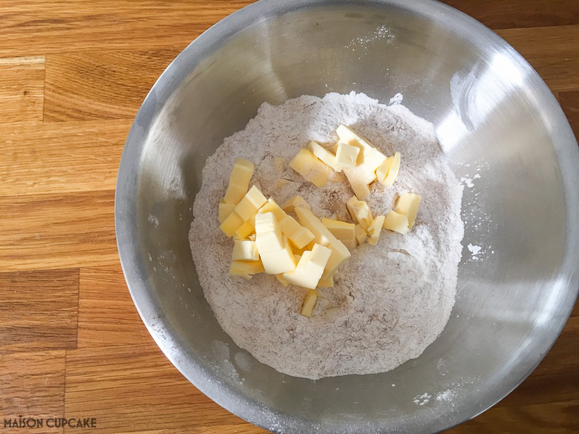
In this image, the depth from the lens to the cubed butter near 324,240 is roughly 35.2 centimeters.
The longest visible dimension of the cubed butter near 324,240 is 4.5 centimeters.
